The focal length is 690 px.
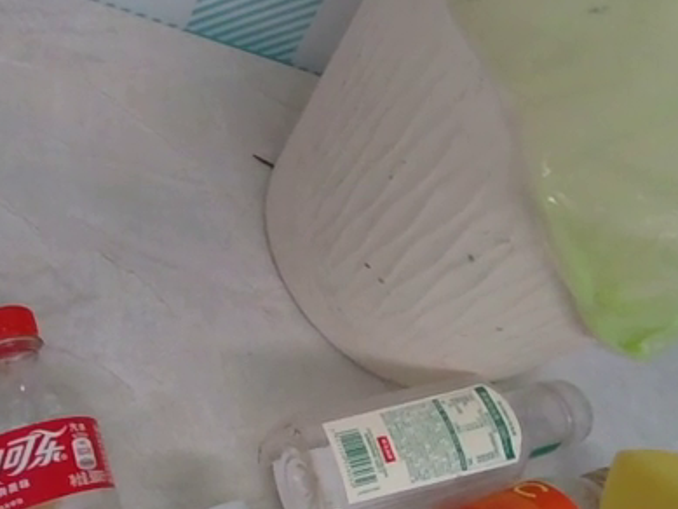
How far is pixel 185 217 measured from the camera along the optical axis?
42.3cm

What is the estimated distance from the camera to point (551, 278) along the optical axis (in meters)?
0.30

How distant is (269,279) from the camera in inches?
16.89

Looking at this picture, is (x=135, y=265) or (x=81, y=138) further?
(x=81, y=138)

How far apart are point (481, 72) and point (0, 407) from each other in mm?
249

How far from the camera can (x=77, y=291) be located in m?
0.37

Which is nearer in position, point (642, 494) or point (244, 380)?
point (642, 494)

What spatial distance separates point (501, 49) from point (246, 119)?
0.27 m

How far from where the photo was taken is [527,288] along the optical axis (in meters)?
0.32

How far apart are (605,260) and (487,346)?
0.353 ft

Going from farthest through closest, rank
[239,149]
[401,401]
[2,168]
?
[239,149], [2,168], [401,401]

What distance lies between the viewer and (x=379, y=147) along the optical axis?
324 mm

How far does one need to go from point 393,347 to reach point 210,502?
131 millimetres

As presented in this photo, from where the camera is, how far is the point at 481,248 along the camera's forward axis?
31.0 centimetres

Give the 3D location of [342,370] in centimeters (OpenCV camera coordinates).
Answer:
(0.1, 7.0, 42.1)

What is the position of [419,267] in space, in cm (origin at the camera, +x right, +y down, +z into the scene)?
(3.8, 0.6, 33.8)

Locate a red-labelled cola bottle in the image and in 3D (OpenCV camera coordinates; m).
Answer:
[40, 497], at (-0.115, 0.094, 0.255)

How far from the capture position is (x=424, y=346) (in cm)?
38.5
